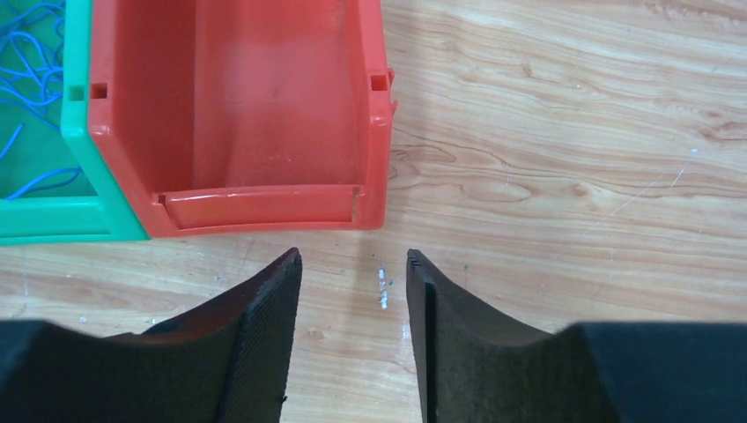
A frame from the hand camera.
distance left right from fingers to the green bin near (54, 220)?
Left: 0.146 m.
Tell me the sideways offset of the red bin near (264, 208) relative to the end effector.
Left: 0.046 m.
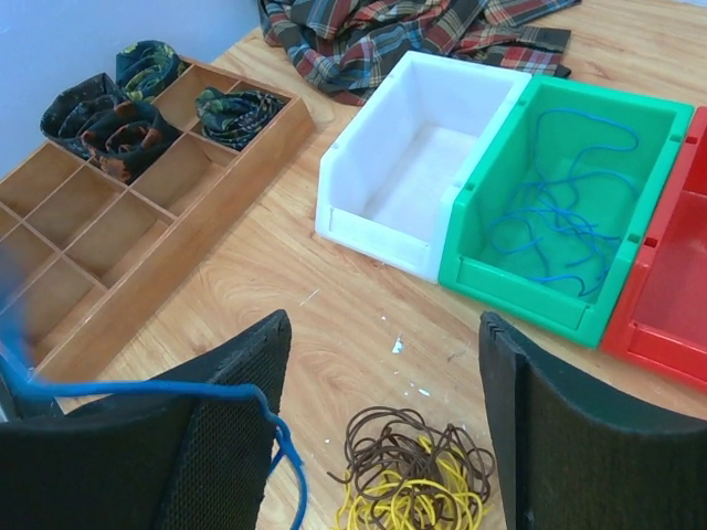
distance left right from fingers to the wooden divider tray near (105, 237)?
Left: 0.286 m.
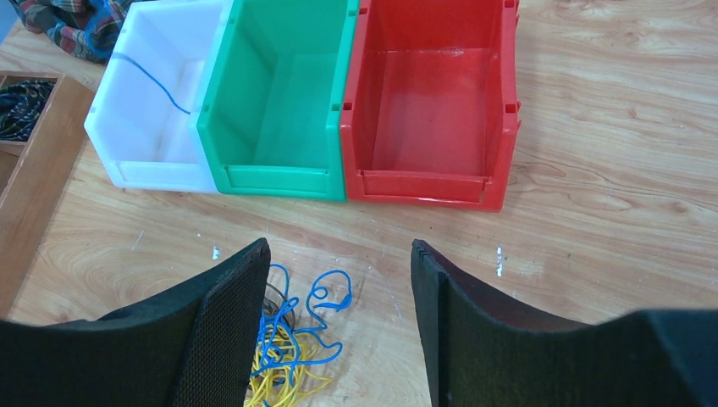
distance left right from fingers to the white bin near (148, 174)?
Left: 0.191 m.
